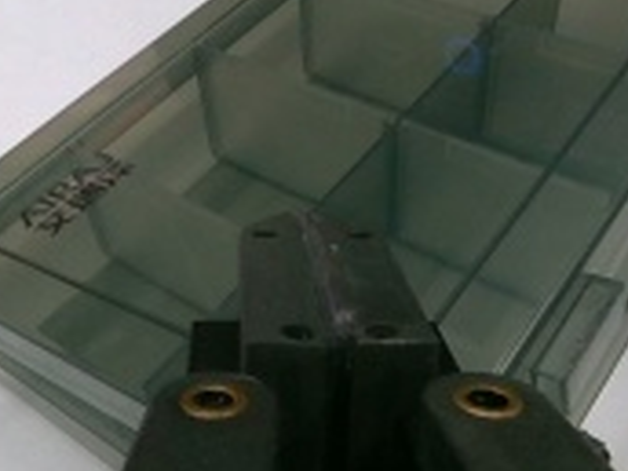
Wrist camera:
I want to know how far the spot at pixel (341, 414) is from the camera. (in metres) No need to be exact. 0.09 m
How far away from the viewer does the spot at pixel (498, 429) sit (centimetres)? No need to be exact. 7 cm
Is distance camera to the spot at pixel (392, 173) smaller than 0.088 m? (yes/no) No
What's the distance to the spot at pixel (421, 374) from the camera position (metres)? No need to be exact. 0.08 m
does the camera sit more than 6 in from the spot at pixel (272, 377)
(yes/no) No
